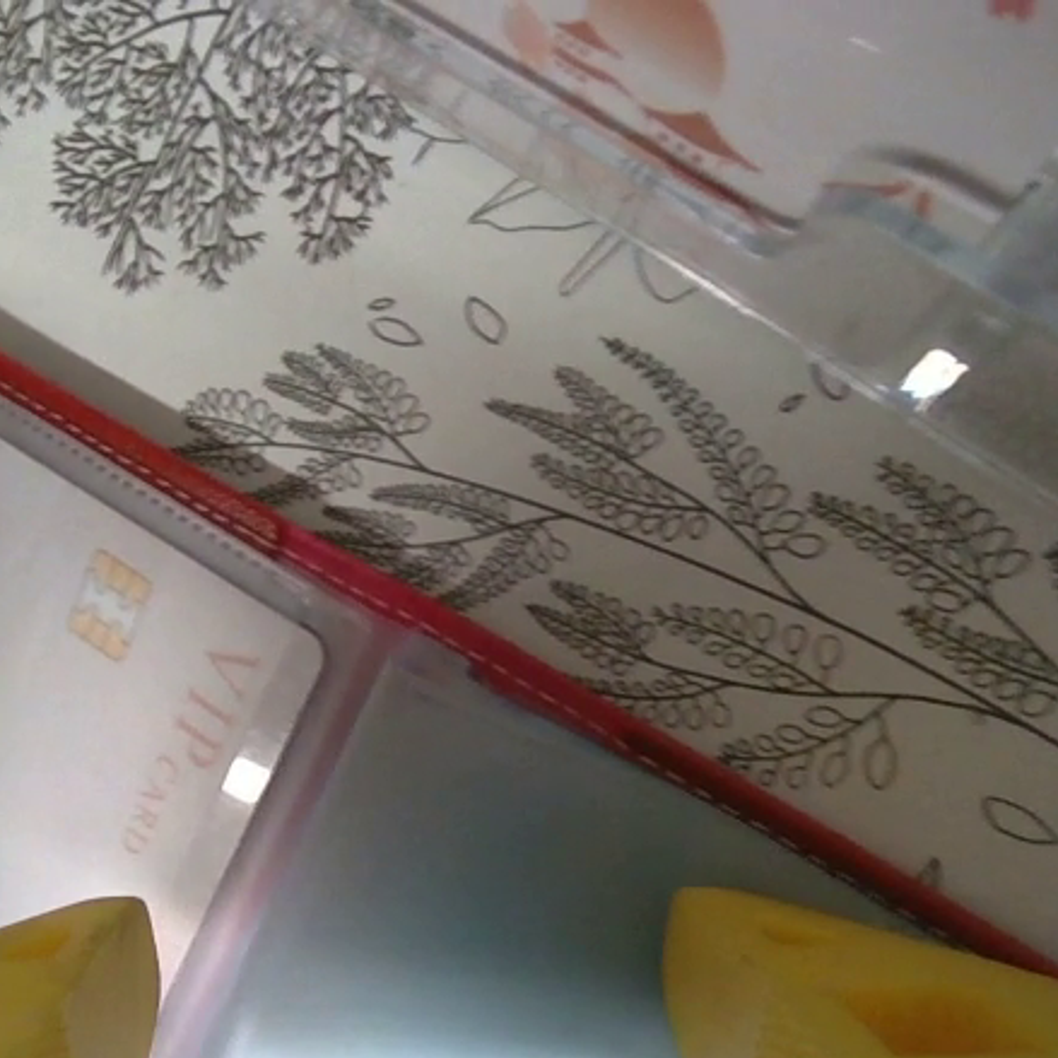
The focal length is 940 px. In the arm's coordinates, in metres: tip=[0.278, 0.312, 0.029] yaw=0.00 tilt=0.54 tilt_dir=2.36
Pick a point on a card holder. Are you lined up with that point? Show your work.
Card holder: pixel (406, 854)
Where the gripper would land: (453, 890)
Gap right in the image ~ -0.005 m
Gap up in the image ~ 0.004 m
Image right, in the arm's axes = (cos(yaw), sin(yaw)) = (cos(0.00), sin(0.00)) = (1.000, 0.000)
Image up, in the arm's axes = (-sin(yaw), cos(yaw)) = (0.000, 1.000)
Move = gap right * image right + gap up * image up = -0.005 * (1.000, 0.000) + 0.004 * (0.000, 1.000) = (-0.005, 0.004) m
Target = tip + move = (0.278, 0.312) + (-0.005, 0.004) = (0.273, 0.316) m
Distance to move = sqrt((-0.005)**2 + 0.004**2) = 0.006 m
Lined up (within 0.02 m)? 0.006 < 0.02, so yes
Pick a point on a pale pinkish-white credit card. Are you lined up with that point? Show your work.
Pale pinkish-white credit card: pixel (85, 716)
Where the gripper would land: (453, 890)
Gap right in the image ~ -0.046 m
Gap up in the image ~ 0.017 m
Image right, in the arm's axes = (cos(yaw), sin(yaw)) = (cos(0.00), sin(0.00)) = (1.000, 0.000)
Image up, in the arm's axes = (-sin(yaw), cos(yaw)) = (0.000, 1.000)
Move = gap right * image right + gap up * image up = -0.046 * (1.000, 0.000) + 0.017 * (0.000, 1.000) = (-0.046, 0.017) m
Target = tip + move = (0.278, 0.312) + (-0.046, 0.017) = (0.232, 0.329) m
Distance to move = sqrt((-0.046)**2 + 0.017**2) = 0.049 m
Lined up (within 0.02 m)? 0.049 >= 0.02, so no
